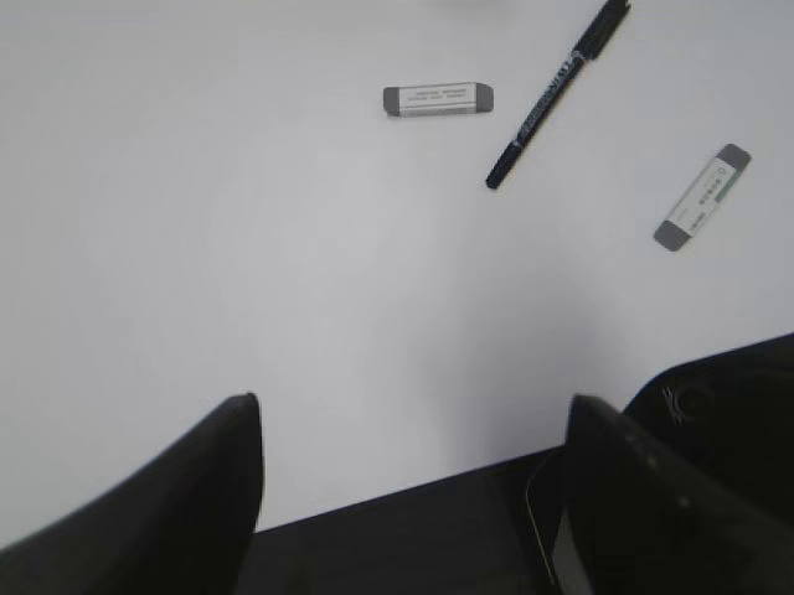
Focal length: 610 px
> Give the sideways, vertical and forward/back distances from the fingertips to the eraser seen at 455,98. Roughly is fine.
Right 3cm / up 4cm / forward 28cm
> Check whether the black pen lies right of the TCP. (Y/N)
Y
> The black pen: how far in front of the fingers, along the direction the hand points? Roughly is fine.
About 29cm
